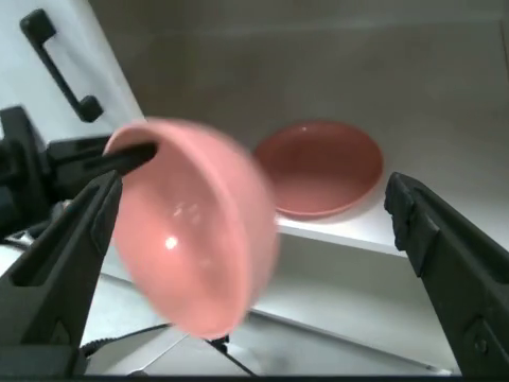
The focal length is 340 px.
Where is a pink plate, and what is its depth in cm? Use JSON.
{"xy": [319, 158], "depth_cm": 41.7}
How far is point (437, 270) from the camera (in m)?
0.092
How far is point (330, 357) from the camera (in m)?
0.648
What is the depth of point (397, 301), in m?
0.565
